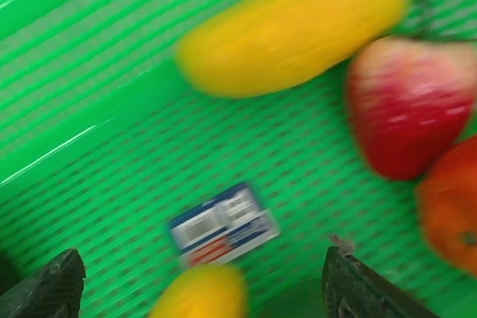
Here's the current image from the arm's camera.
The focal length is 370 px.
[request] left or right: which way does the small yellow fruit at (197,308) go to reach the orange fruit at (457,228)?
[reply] Right.
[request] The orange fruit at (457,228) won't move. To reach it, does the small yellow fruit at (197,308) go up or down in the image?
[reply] Up.
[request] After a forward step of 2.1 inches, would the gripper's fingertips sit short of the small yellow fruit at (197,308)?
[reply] No.
